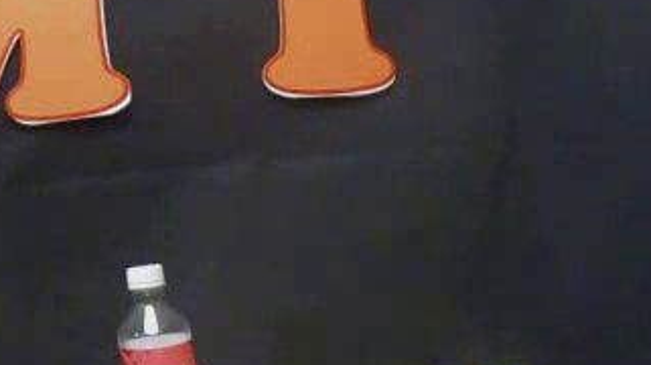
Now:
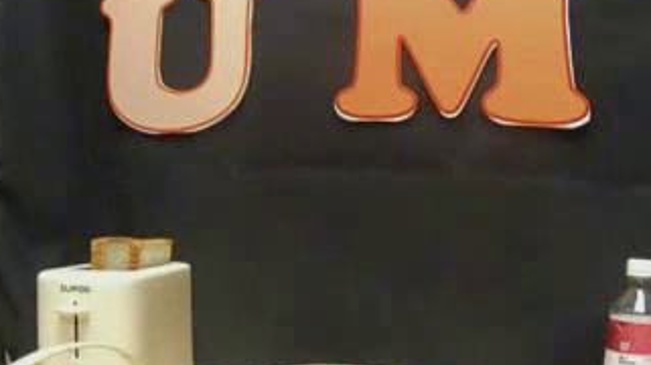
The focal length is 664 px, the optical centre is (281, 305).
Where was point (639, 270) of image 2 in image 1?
[144, 280]
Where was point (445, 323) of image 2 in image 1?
out of view
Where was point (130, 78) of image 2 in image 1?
out of view
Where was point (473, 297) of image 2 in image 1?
[27, 331]
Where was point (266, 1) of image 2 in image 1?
out of view
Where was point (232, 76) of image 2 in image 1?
out of view
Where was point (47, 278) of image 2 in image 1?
out of view
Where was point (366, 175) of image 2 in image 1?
out of view
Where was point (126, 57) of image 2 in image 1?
out of view
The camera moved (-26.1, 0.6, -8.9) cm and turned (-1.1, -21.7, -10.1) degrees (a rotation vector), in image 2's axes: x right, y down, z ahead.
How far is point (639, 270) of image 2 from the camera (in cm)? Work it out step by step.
Same point in image 1: (144, 280)
Lens distortion: too large to triangulate
Estimated depth ≈ 58.8 cm
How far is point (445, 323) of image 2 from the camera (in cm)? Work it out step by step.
Same point in image 1: out of view, so can't triangulate
Estimated depth ≈ 87.7 cm
